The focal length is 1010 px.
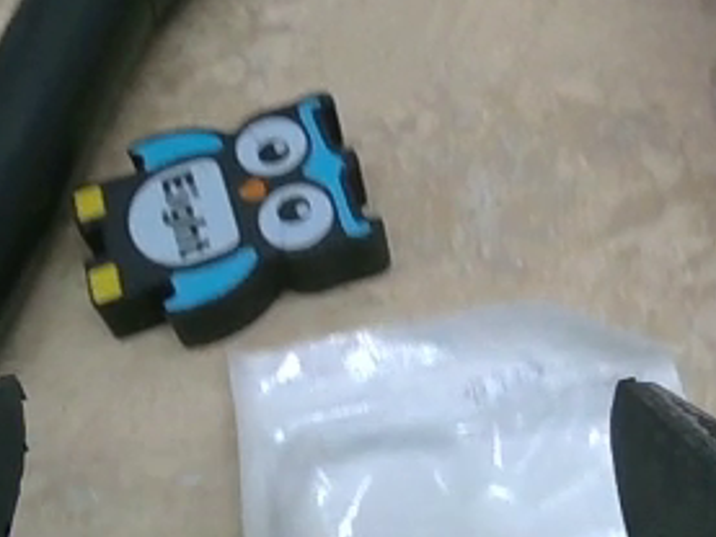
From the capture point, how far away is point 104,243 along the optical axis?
0.242 m

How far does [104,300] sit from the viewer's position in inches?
9.05

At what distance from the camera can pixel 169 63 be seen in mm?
293

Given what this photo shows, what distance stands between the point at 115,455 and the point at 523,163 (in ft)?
0.399

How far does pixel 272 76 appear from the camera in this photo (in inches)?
11.20

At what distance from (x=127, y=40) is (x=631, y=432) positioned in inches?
7.33

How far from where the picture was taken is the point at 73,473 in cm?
22.6

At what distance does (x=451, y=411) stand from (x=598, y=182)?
76mm

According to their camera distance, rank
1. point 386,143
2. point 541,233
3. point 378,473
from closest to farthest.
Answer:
point 378,473, point 541,233, point 386,143

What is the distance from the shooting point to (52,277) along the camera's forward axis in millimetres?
256

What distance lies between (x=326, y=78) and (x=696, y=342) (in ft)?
0.405

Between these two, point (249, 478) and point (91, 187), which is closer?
point (249, 478)

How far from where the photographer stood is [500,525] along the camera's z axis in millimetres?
190

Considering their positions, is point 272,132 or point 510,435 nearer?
point 510,435

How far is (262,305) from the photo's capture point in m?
0.237

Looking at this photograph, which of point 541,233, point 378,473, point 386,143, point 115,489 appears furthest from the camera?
point 386,143

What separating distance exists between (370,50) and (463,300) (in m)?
0.087

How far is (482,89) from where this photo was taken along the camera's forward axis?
27.1cm

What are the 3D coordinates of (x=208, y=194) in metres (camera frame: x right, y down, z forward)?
(-0.036, -0.018, 0.241)

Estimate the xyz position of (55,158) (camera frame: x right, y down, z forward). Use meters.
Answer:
(-0.075, -0.027, 0.249)

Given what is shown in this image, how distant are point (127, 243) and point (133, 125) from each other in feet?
0.190

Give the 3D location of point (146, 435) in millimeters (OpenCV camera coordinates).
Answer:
(-48, 38, 229)

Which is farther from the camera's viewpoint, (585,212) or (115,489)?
(585,212)
